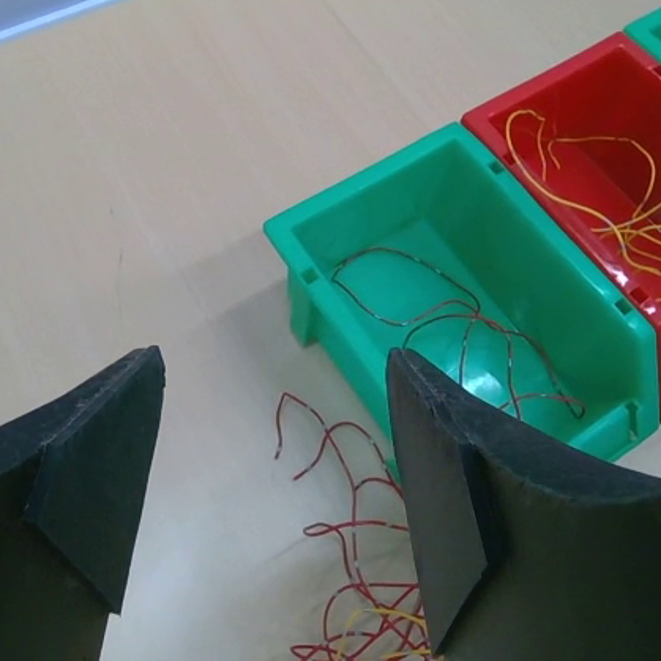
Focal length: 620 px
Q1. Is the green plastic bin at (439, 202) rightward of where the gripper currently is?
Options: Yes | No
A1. Yes

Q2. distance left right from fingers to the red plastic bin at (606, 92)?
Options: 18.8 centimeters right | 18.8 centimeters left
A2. 18.8 centimeters right

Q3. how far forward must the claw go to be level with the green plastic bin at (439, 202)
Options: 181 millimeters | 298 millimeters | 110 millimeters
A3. 181 millimeters

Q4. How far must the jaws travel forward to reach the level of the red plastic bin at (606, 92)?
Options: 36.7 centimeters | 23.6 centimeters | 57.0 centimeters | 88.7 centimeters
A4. 23.6 centimeters

